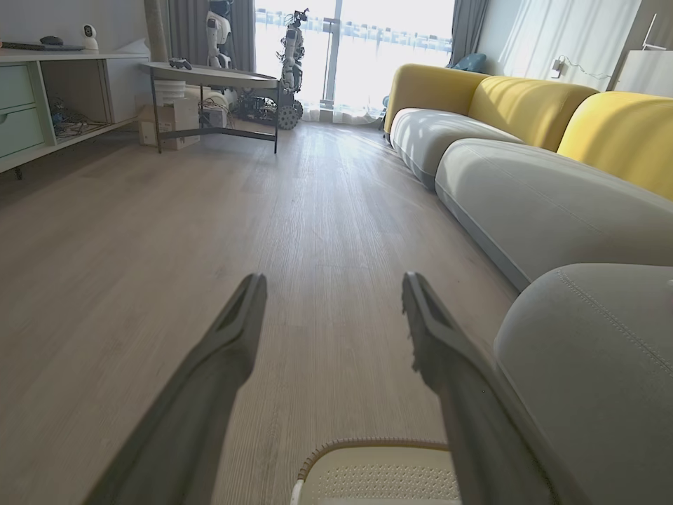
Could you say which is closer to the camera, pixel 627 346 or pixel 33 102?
pixel 627 346

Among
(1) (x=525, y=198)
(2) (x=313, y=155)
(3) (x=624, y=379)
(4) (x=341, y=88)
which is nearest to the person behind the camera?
(3) (x=624, y=379)

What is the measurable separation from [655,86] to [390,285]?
1621mm

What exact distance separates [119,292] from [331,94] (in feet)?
10.911

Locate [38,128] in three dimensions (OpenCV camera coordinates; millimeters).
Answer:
(-1156, -482, 1292)

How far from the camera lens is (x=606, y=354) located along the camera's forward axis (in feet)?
1.510

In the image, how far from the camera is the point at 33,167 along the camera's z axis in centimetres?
158.8

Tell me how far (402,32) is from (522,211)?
125.22 inches

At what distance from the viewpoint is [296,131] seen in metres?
3.014

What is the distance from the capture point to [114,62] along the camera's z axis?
1.660 m

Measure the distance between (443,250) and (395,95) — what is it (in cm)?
198.0

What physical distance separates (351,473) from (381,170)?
77.16 inches

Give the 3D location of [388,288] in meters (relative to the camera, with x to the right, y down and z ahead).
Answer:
(0.157, 0.111, 1.058)

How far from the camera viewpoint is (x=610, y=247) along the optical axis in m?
0.784

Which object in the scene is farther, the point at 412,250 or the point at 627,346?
the point at 412,250

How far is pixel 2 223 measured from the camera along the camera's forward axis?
3.717 feet

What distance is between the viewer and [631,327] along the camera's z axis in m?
0.457

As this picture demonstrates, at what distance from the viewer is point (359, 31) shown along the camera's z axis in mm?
3393

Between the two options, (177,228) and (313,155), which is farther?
(313,155)

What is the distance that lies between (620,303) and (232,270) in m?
0.928

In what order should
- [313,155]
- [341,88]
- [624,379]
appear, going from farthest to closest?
[341,88], [313,155], [624,379]

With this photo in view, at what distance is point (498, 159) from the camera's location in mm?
1310

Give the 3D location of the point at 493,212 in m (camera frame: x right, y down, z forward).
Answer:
(0.553, -0.140, 1.193)
